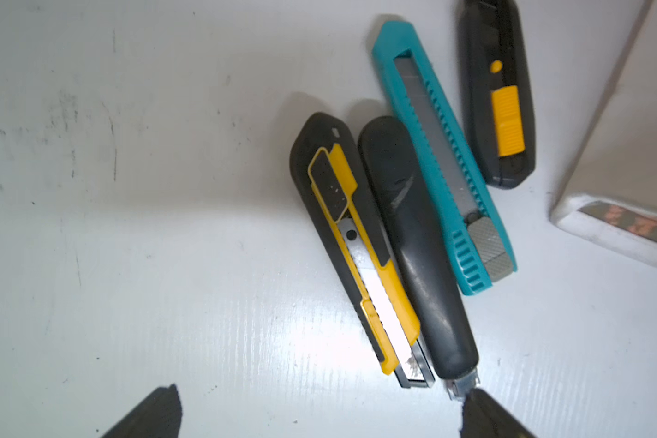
How far is the yellow-and-black cutter at pixel (329,177) laterally from where the fingertips are?

0.2 inches to the right.

Would the hand remain short of the yellow-and-black cutter at pixel (329,177) following a 2 inches forward move along its axis?
1: Yes 2: No

1

To aim straight at the yellow-and-black cutter at pixel (329,177), how far up or down in the gripper's frame should the gripper travel?
1: 1.6 inches up 2: 1.6 inches down

1

